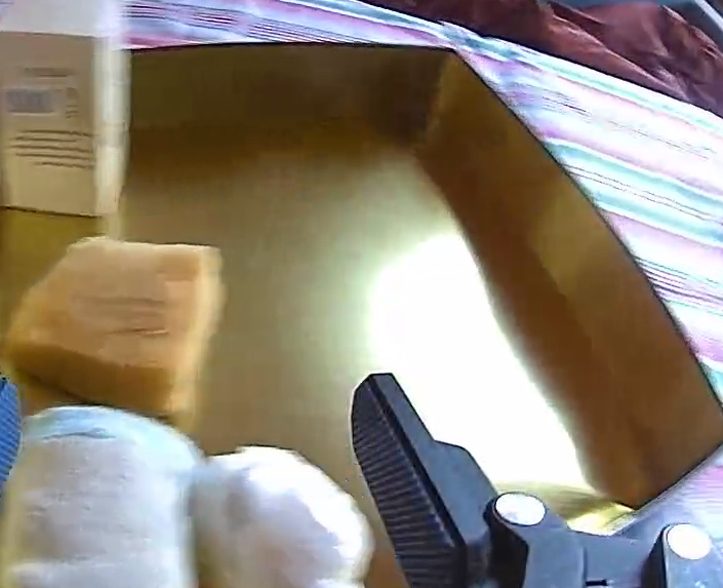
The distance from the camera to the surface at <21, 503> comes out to 15.0 centimeters.
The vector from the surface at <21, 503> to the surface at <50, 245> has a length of 14.3 centimeters.
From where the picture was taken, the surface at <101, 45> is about 21.2 centimeters away.
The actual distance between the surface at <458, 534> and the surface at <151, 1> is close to 45.2 centimeters.
